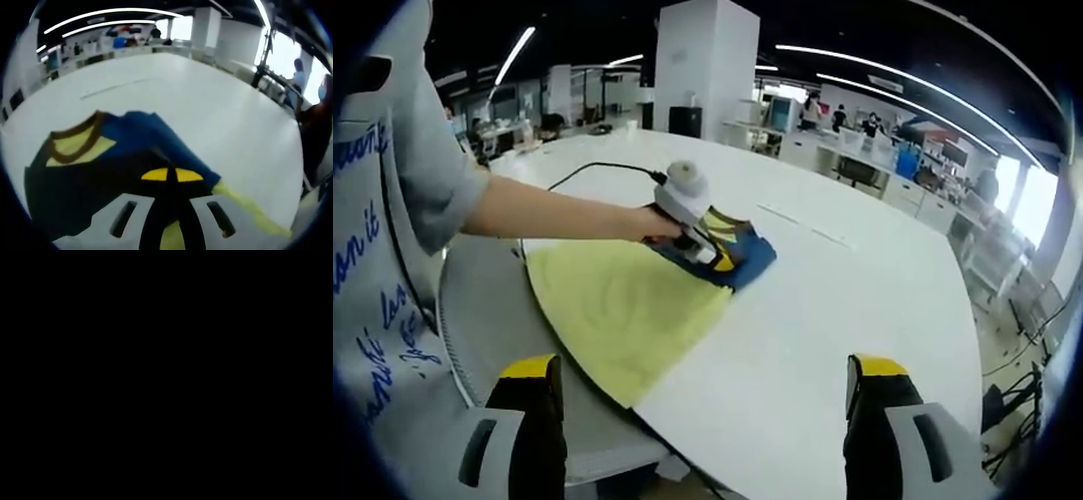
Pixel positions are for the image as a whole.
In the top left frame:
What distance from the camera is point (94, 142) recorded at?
0.146 m

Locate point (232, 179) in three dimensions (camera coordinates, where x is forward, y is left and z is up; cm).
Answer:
(12.5, -8.8, -8.2)

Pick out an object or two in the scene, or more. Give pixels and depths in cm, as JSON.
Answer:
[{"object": "garment", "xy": [130, 156], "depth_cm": 13.4}]

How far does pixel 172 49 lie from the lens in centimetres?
208.5

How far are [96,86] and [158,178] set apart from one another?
0.375 metres

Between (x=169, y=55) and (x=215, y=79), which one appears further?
(x=169, y=55)

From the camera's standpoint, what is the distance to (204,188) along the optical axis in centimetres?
7.0

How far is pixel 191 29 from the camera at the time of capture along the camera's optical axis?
3.161 metres

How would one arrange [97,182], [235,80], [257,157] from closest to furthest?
[97,182] → [257,157] → [235,80]

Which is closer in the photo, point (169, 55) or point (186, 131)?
point (186, 131)

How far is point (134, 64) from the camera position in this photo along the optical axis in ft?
1.728

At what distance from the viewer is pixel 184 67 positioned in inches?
20.89

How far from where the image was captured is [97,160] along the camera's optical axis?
12.4 cm

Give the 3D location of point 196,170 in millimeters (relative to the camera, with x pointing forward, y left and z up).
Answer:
(117, -31, -57)

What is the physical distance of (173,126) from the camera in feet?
0.642

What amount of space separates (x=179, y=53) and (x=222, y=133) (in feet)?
8.018

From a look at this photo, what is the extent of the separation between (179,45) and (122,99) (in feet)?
8.880

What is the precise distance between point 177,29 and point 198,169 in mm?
5465
